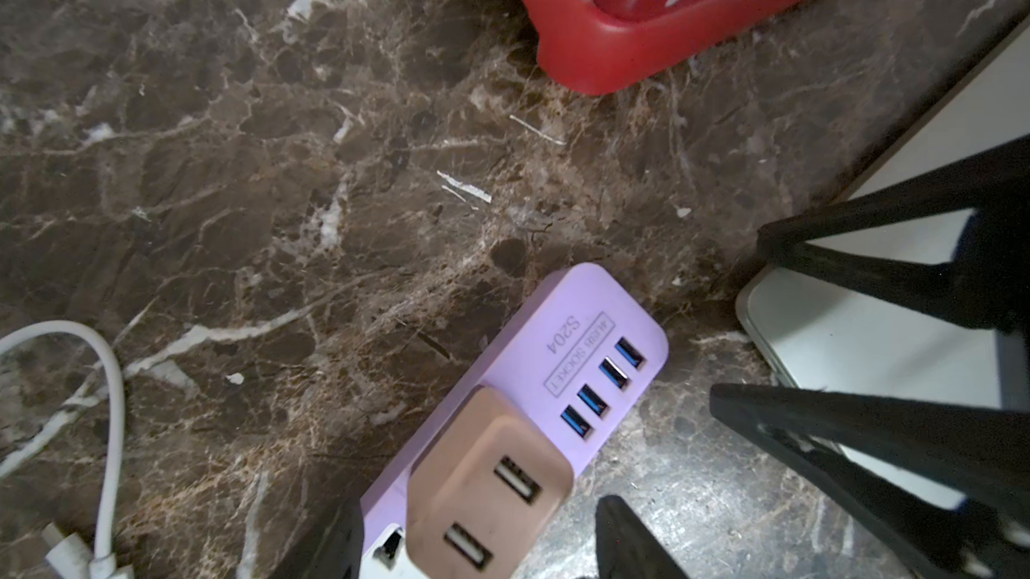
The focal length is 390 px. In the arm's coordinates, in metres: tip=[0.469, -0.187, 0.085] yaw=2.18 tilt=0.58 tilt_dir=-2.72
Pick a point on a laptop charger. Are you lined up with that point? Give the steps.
Laptop charger: at (485, 503)
Where the gripper would land: (475, 515)
Offset right in the image: about 0.002 m
Offset up in the image: about 0.005 m
Image right, in the arm's axes = (cos(yaw), sin(yaw)) = (cos(2.18), sin(2.18)) = (-0.572, 0.820)
Image up, in the arm's axes = (-sin(yaw), cos(yaw)) = (-0.820, -0.572)
Move = offset right * image right + offset up * image up = 0.002 * (-0.572, 0.820) + 0.005 * (-0.820, -0.572) = (-0.005, -0.001) m
Target = tip + move = (0.469, -0.187) + (-0.005, -0.001) = (0.464, -0.188) m
Distance to move = sqrt((-0.005)^2 + (-0.001)^2) = 0.005 m
Lined up (within 0.02 m)? 0.005 < 0.02, so yes
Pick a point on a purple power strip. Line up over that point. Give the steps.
Purple power strip: at (587, 334)
Where the gripper would land: (475, 515)
Offset right in the image: about 0.046 m
Offset up in the image: about 0.041 m
Image right, in the arm's axes = (cos(yaw), sin(yaw)) = (cos(2.18), sin(2.18)) = (-0.572, 0.820)
Image up, in the arm's axes = (-sin(yaw), cos(yaw)) = (-0.820, -0.572)
Move = offset right * image right + offset up * image up = 0.046 * (-0.572, 0.820) + 0.041 * (-0.820, -0.572) = (-0.060, 0.014) m
Target = tip + move = (0.469, -0.187) + (-0.060, 0.014) = (0.409, -0.173) m
Distance to move = sqrt((-0.060)^2 + 0.014^2) = 0.062 m
Lined up already (within 0.02 m)? 0.062 >= 0.02, so no
